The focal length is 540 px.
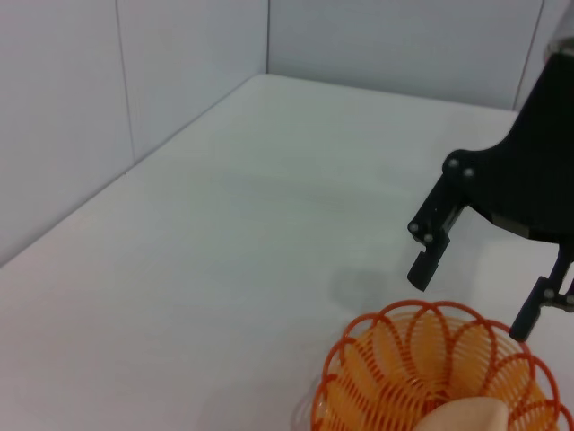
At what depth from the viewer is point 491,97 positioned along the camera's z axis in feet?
2.638

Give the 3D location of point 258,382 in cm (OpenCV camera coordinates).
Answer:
(-1.5, 10.8, 35.7)

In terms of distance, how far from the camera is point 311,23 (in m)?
0.816

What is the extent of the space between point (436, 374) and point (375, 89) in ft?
1.885

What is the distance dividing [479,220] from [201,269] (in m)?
0.280

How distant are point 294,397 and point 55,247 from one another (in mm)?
244

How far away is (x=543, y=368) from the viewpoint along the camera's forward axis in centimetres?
36.7

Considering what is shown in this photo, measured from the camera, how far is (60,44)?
0.436m

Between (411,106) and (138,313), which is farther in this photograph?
(411,106)

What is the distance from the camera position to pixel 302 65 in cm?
85.3

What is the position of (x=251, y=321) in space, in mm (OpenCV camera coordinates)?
(-22, 77, 404)

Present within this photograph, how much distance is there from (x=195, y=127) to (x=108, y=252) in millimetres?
263

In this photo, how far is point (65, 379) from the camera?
0.350m

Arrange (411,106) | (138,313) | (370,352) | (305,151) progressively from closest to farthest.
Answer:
(370,352) → (138,313) → (305,151) → (411,106)

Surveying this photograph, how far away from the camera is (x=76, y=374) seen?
354 mm

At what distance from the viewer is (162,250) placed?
46.8 centimetres

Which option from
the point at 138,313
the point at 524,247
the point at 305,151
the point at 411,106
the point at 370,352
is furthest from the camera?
the point at 411,106

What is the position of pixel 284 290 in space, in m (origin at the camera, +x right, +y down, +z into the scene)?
(0.003, 0.058, 0.435)

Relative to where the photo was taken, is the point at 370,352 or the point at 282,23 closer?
the point at 370,352

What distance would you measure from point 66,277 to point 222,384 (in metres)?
0.164

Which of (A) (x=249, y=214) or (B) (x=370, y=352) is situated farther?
(A) (x=249, y=214)

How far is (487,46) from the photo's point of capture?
2.526ft

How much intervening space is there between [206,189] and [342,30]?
0.389m
